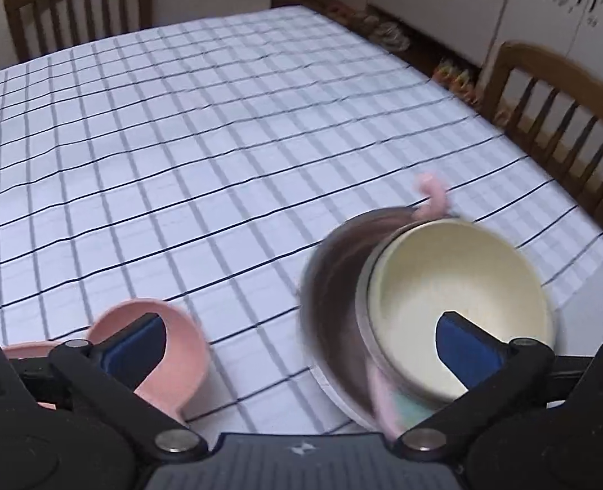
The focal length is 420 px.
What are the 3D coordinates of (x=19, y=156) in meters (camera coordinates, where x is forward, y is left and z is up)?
(0.394, 0.323, 0.095)

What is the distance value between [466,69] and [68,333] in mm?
2413

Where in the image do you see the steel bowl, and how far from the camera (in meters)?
(335, 291), 0.277 meters

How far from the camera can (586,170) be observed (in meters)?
0.78

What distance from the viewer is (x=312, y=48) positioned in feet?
2.03

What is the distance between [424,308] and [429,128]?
0.31 m

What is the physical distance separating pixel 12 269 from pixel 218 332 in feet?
0.64

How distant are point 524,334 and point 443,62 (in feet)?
7.82

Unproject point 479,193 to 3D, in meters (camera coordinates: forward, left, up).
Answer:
(0.430, -0.196, 0.054)

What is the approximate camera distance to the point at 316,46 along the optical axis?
624mm

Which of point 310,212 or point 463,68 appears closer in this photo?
point 310,212

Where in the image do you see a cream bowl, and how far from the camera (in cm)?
(453, 285), 27.0 cm

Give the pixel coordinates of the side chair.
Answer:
[583, 133]

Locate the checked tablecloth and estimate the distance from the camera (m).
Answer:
[194, 156], 0.421 m

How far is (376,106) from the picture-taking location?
20.50 inches

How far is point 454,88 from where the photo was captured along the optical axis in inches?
79.73

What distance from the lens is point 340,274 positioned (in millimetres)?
287

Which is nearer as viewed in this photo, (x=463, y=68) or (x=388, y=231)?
(x=388, y=231)

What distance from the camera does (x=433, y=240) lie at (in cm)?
25.5

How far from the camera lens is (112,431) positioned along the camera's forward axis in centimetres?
5.9
